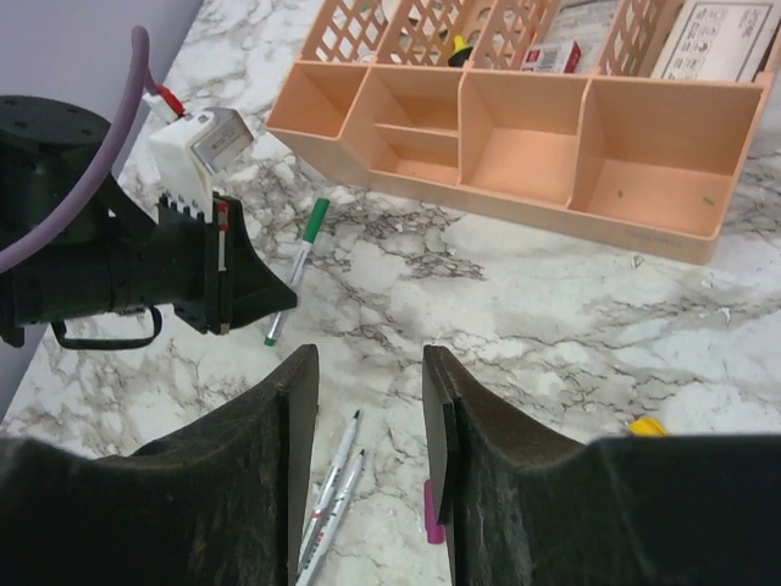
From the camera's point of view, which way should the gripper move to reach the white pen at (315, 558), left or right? left
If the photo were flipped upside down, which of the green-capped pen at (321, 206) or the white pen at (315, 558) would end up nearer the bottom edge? the green-capped pen
